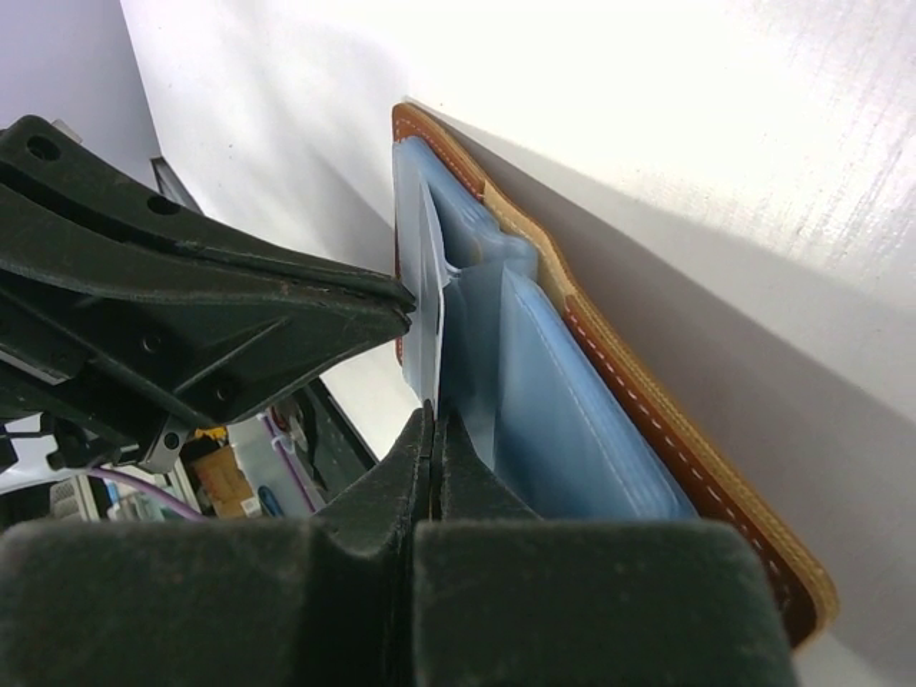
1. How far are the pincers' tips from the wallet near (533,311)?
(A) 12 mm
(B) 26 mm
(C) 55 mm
C
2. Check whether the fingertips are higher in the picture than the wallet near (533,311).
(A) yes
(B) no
B
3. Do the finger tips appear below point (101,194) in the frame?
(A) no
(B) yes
B
